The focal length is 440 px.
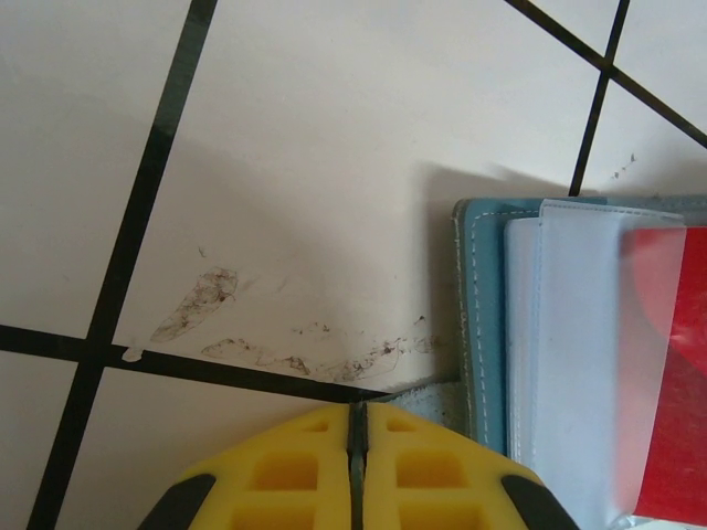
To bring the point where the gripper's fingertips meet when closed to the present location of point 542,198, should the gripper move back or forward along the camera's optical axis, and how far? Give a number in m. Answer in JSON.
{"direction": "forward", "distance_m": 0.020}

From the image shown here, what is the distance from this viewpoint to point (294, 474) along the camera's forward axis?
0.07 metres

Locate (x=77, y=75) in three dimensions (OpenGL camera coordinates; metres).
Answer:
(-0.044, 0.031, -0.069)

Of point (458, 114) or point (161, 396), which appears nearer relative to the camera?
point (161, 396)

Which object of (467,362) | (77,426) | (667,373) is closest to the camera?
(77,426)

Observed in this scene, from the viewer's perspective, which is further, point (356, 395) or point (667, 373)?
point (667, 373)

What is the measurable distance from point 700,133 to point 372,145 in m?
0.12

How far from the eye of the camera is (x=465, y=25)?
0.10 m

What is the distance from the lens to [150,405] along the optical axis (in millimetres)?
78

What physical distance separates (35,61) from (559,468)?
138mm

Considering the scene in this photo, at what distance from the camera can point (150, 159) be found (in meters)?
0.07

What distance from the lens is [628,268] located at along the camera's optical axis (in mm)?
118

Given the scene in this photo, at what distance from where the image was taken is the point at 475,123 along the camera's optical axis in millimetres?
102

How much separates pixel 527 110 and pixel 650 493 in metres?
0.11

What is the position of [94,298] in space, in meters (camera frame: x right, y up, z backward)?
(-0.043, -0.005, -0.073)

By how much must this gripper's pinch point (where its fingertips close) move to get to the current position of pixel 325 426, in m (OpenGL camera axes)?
(-0.006, 0.005, 0.013)

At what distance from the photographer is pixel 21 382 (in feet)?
0.23

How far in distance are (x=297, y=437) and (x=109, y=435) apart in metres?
0.03

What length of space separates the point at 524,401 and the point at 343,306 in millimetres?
47

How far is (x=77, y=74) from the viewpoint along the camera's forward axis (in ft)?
0.23

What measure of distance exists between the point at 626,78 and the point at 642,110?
0.037ft

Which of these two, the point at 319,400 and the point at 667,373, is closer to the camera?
the point at 319,400

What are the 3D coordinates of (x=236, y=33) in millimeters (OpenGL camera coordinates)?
(-21, 42, -79)

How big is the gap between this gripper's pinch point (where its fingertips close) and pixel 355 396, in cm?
0.6

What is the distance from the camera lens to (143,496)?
78mm

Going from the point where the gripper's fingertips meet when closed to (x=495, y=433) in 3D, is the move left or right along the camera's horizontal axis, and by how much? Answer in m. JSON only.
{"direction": "right", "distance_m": 0.030}

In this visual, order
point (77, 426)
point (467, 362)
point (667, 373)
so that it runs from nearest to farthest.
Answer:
point (77, 426), point (467, 362), point (667, 373)
